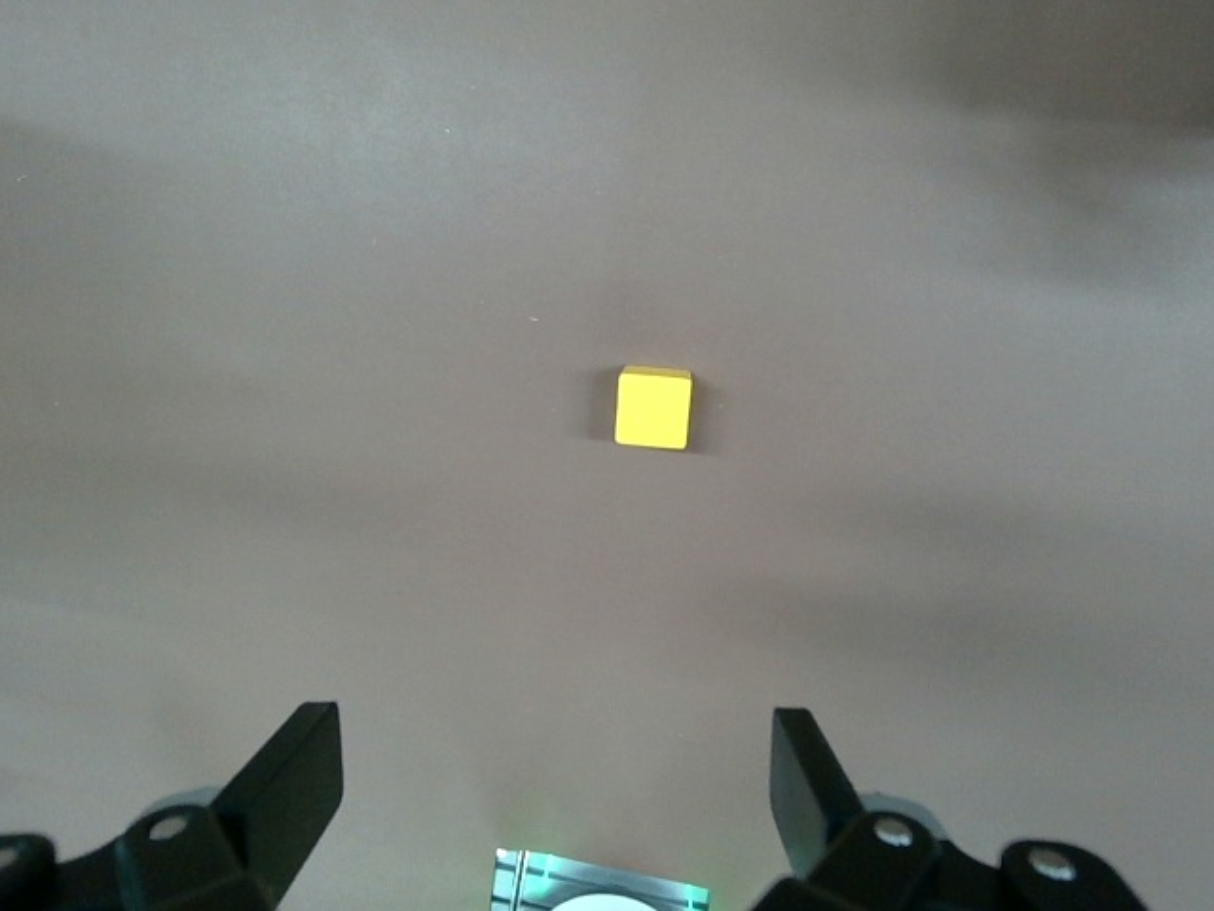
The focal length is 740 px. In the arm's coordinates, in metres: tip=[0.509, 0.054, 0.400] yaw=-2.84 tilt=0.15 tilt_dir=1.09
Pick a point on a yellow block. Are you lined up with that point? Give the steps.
Yellow block: at (655, 393)
Going straight down, the gripper lands at: (643, 432)
Offset right in the image ≈ 0.008 m
Offset up in the image ≈ 0.027 m
Image right, in the arm's axes = (cos(yaw), sin(yaw)) = (cos(-2.84), sin(-2.84)) = (-0.955, -0.297)
Image up, in the arm's axes = (-sin(yaw), cos(yaw)) = (0.297, -0.955)
Move = offset right × image right + offset up × image up = 0.008 × (-0.955, -0.297) + 0.027 × (0.297, -0.955) = (0.000, -0.028) m
Goal = tip + move = (0.509, 0.054) + (0.000, -0.028) = (0.509, 0.026) m
Distance to move = √(0.000² + (-0.028)²) = 0.028 m
Lined up (within 0.02 m)? 0.028 ≥ 0.02, so no
